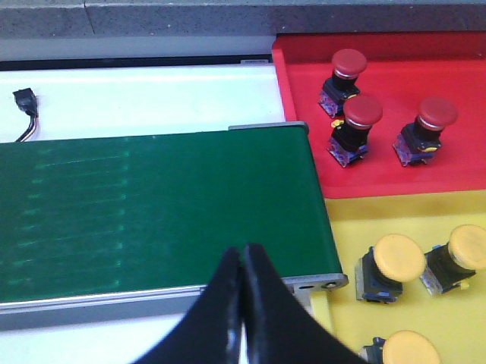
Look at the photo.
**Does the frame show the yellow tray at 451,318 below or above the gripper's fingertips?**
The yellow tray at 451,318 appears below the gripper's fingertips in the frame.

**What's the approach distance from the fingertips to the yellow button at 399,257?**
14.7 centimeters forward.

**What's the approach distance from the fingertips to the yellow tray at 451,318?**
16.9 centimeters forward.

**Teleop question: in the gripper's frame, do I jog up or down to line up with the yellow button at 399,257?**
Move the gripper down.

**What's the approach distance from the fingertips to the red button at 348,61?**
32.9 centimeters forward.

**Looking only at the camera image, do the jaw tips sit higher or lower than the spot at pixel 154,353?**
The jaw tips are higher in the camera image.

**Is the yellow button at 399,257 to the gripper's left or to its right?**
The yellow button at 399,257? right.

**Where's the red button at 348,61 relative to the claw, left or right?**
Right, no doubt.

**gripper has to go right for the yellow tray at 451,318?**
Yes.

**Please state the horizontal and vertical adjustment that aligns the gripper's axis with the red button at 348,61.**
It's 11.1 centimeters right and 4.2 centimeters up.

